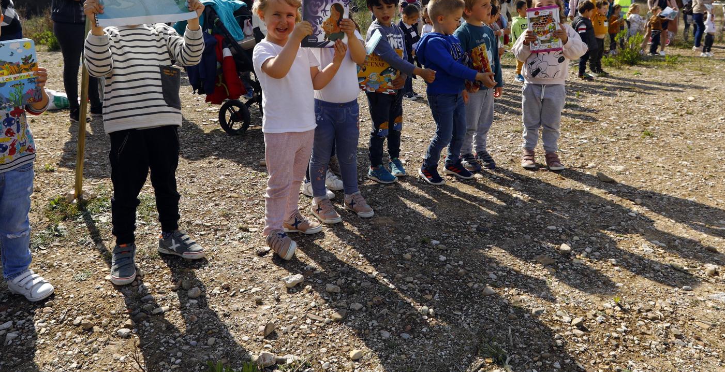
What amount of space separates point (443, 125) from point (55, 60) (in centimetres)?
1115

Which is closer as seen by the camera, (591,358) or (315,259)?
(591,358)

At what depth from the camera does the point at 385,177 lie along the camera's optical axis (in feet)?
16.7

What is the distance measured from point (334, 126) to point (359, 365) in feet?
6.18

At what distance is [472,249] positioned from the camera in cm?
386

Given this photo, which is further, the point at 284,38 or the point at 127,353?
the point at 284,38

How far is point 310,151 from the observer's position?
11.7ft

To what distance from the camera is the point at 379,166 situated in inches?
200

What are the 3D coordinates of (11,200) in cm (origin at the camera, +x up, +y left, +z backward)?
(-7, 184, -288)

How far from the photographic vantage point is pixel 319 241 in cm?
396

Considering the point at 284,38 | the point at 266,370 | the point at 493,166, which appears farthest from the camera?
the point at 493,166

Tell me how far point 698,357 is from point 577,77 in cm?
896

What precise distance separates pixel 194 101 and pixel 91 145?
276 centimetres

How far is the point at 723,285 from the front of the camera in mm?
3347

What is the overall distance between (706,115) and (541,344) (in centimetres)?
637

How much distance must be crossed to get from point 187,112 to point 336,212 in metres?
4.53

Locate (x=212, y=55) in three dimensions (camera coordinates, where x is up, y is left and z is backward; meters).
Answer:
(1.48, 1.69, -6.08)

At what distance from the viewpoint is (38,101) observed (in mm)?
2789

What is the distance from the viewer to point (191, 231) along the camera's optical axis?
13.6 ft

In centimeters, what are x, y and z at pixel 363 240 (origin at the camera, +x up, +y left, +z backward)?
(-39, -1, -396)

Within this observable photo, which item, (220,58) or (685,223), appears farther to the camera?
(220,58)

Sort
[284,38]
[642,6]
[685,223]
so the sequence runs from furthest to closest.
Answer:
[642,6], [685,223], [284,38]

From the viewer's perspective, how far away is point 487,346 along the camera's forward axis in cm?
278
